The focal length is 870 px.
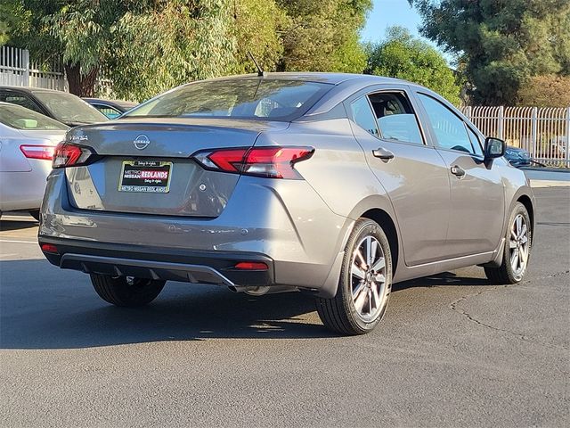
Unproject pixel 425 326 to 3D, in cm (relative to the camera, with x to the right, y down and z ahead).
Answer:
(94, 76, 584)

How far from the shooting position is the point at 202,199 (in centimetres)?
488

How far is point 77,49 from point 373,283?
660 inches

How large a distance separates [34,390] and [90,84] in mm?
19299

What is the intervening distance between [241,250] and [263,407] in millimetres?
1014

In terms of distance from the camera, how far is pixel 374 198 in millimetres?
5434

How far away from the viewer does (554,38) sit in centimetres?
4531

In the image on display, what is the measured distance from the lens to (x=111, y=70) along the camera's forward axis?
22953 millimetres

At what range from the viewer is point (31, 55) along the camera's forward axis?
72.4 ft

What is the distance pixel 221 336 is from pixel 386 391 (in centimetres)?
144

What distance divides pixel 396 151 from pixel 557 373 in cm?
186

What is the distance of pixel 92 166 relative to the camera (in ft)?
17.4

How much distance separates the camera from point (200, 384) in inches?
175

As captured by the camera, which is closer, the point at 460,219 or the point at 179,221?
the point at 179,221

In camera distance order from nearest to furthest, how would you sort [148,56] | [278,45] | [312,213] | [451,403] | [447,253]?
[451,403] < [312,213] < [447,253] < [148,56] < [278,45]

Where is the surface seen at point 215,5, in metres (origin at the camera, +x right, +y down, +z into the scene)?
(-1.74, -5.25, 21.92)

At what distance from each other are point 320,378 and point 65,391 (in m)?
1.30

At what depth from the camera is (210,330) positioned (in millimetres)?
5652

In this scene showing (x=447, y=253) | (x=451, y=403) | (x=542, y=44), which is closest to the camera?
(x=451, y=403)

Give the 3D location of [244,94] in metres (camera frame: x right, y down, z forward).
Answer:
(-0.27, -0.79, 5.79)

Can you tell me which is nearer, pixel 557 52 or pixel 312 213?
pixel 312 213

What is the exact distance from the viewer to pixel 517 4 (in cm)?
4381
